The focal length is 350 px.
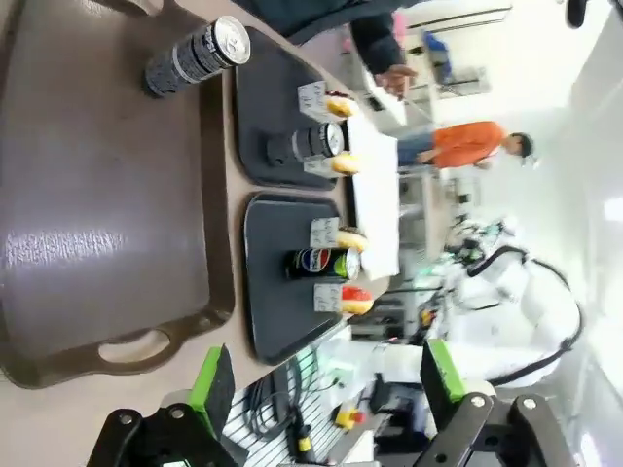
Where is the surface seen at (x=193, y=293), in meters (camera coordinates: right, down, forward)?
(-0.137, 0.064, 0.390)

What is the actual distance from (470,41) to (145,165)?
5.574 meters

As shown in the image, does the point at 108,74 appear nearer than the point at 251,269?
Yes

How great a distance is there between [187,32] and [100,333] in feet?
1.226

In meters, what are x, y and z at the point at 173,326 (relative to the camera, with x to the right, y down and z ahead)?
(-0.148, 0.095, 0.353)

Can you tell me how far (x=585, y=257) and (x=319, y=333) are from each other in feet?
14.688

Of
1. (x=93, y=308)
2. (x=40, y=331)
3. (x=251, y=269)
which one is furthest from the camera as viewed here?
(x=251, y=269)

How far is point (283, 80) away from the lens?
0.607 metres

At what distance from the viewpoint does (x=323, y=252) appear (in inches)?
21.15

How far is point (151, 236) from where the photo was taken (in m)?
0.343

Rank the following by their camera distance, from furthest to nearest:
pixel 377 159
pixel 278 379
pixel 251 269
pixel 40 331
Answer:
1. pixel 377 159
2. pixel 278 379
3. pixel 251 269
4. pixel 40 331

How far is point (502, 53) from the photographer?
4.110 metres

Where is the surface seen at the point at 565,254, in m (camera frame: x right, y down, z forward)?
(3.540, 0.223, 4.041)

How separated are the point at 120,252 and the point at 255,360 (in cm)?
26.3

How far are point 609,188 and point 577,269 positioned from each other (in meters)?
1.291

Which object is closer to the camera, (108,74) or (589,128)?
(108,74)

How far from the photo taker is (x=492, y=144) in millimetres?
2795

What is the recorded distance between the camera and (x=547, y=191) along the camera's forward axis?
4.149 meters

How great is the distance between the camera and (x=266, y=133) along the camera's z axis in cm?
54.9

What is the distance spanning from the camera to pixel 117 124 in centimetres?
30.7

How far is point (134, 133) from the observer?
328 mm

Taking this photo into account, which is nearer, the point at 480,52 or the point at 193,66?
the point at 193,66

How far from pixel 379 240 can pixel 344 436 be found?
2.423 ft
